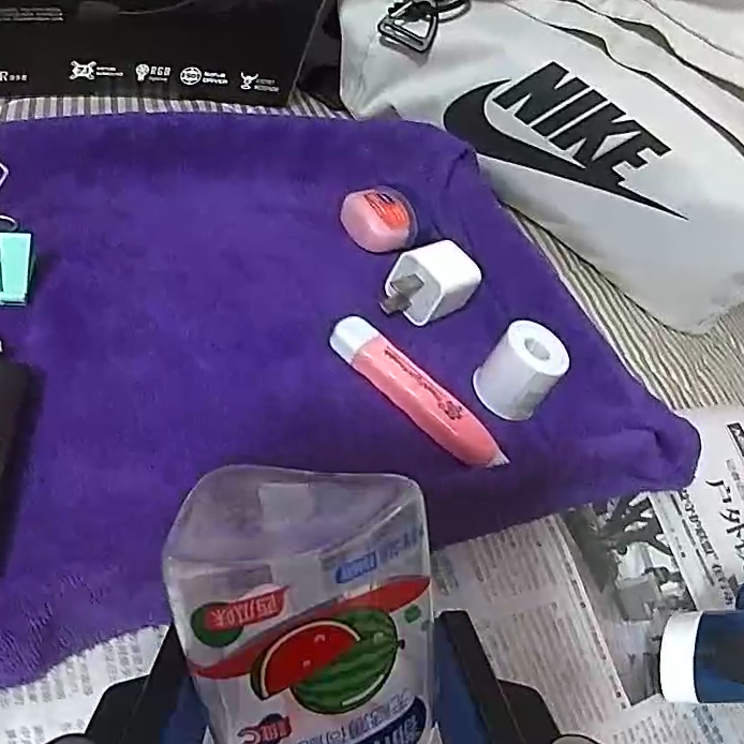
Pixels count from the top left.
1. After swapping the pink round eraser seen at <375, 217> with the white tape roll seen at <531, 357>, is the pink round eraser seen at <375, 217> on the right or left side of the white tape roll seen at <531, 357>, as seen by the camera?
right
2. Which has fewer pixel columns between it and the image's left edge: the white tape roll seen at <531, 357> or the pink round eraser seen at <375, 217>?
the pink round eraser
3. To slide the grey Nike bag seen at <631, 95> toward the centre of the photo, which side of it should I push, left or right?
right
